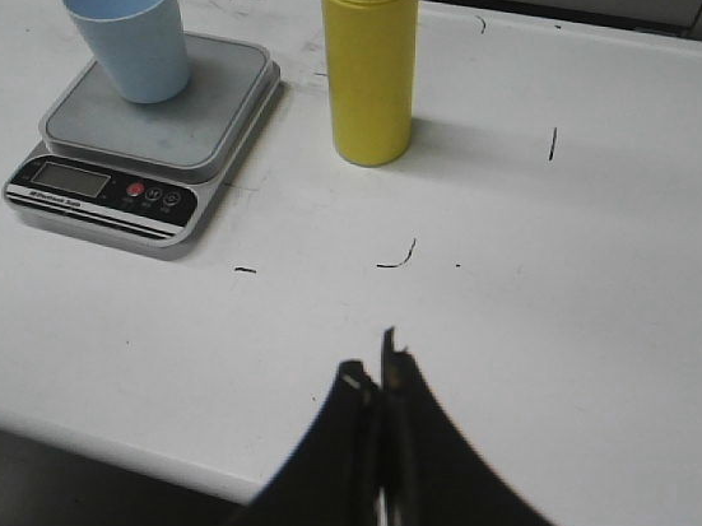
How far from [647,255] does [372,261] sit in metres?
0.192

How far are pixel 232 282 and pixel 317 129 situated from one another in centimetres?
15.8

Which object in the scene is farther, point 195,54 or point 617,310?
point 195,54

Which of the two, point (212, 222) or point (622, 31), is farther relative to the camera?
point (622, 31)

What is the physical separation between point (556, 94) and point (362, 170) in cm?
18.6

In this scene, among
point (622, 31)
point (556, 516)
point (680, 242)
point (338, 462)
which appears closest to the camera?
point (338, 462)

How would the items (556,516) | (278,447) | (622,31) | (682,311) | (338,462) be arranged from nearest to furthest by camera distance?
(338,462), (556,516), (278,447), (682,311), (622,31)

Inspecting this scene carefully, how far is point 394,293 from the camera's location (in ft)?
1.397

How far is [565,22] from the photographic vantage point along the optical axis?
58.5cm

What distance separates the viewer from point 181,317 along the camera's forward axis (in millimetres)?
422

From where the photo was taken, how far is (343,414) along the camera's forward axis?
92mm

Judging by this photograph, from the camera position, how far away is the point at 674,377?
0.383m

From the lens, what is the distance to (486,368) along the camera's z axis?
0.392 meters

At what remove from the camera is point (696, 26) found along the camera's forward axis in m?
0.561

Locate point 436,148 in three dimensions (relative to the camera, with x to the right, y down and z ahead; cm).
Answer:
(6.9, -9.3, 50.1)

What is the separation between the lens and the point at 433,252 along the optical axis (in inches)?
17.46

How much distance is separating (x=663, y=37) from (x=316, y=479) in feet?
2.020

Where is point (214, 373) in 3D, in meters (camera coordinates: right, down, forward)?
(-0.085, 0.069, 0.398)

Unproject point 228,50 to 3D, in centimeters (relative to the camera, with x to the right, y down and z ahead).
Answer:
(-10.1, -17.7, 51.8)

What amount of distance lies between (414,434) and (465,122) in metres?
0.461

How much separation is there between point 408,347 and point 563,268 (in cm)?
12.5

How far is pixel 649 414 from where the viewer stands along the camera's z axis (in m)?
0.371
